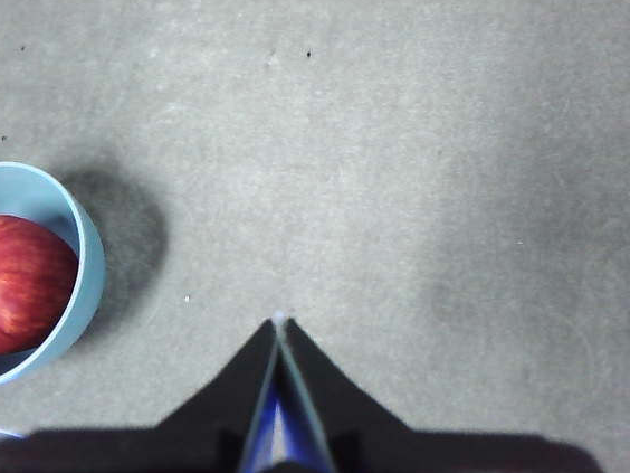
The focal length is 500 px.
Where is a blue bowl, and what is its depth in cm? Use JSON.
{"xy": [10, 188], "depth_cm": 29.6}
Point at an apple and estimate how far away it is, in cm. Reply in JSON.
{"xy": [0, 272], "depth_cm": 24.4}
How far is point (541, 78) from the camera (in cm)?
28.1
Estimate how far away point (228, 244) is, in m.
0.295
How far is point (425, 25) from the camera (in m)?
0.305
